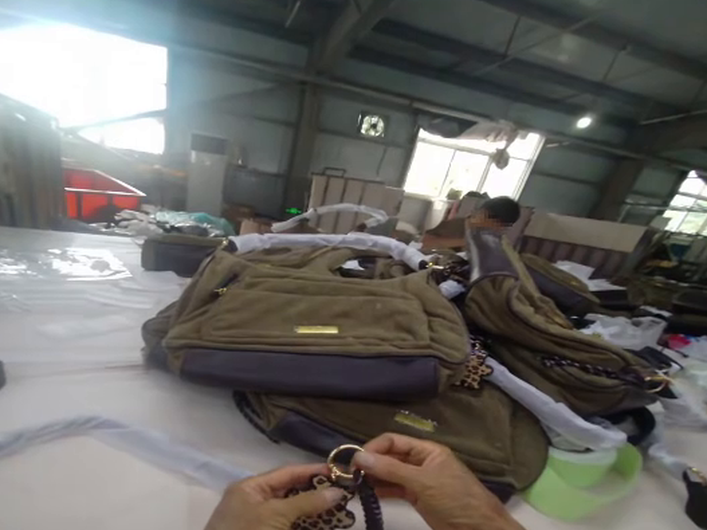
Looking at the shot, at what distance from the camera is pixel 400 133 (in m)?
7.67

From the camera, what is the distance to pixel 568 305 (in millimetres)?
1328

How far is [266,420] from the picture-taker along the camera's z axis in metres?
0.38

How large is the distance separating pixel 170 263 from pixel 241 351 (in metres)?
0.86

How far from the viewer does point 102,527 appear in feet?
0.89

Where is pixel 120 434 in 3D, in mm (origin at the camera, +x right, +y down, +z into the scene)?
(-243, 232, 385)

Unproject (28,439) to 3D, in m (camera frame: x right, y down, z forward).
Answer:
(-0.322, 0.225, 0.357)

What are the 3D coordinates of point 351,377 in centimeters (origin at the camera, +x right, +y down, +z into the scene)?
(-0.2, 14.5, 38.8)

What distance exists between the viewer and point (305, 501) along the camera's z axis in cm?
24.2

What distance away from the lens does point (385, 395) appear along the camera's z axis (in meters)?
0.39

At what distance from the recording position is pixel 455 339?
43.1 centimetres

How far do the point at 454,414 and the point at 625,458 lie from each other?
0.799 feet

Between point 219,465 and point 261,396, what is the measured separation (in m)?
0.09

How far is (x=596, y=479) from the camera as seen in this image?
44.7 centimetres

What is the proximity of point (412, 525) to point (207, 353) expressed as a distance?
0.29 meters

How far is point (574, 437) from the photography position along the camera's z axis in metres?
0.43
